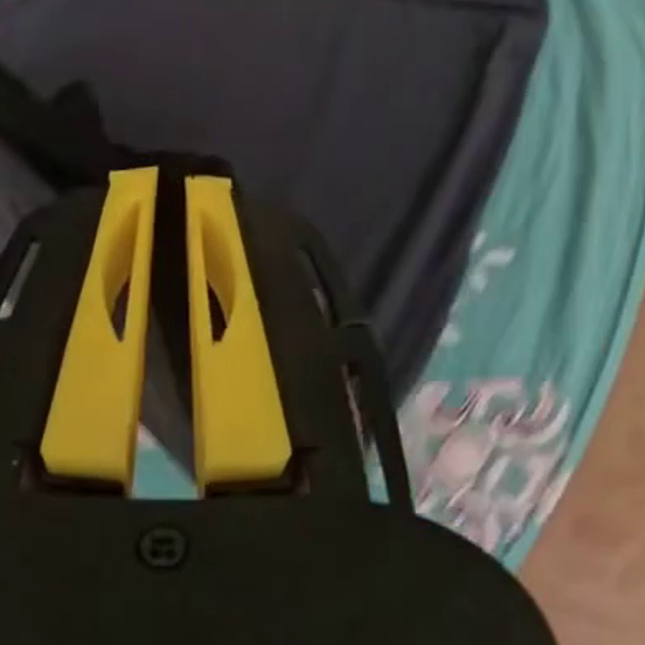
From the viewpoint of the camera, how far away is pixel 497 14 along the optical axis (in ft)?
1.14

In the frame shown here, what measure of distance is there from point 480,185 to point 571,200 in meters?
0.08

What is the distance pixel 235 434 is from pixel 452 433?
35.5 cm

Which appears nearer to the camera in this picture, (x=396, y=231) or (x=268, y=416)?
(x=268, y=416)

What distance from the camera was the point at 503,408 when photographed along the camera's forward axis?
1.263ft

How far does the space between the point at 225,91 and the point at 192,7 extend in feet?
0.40

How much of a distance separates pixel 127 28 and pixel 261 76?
8.11 inches

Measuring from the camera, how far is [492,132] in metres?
0.36

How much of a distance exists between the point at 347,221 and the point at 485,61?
0.18m

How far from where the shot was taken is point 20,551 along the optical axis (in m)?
0.05

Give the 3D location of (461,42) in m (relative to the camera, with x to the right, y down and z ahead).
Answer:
(0.137, -0.226, 0.357)

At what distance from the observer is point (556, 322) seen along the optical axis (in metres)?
0.37

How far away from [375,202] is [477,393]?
7.01 inches

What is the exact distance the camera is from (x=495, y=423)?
387 millimetres

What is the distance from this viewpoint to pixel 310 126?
0.40 metres

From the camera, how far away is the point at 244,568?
0.05 m

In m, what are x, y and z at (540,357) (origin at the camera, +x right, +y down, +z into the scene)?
(0.177, 0.035, 0.376)

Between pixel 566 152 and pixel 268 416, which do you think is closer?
pixel 268 416

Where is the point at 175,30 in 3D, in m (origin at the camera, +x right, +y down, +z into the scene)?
(-0.149, -0.321, 0.425)

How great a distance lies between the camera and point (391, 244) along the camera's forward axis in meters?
0.39
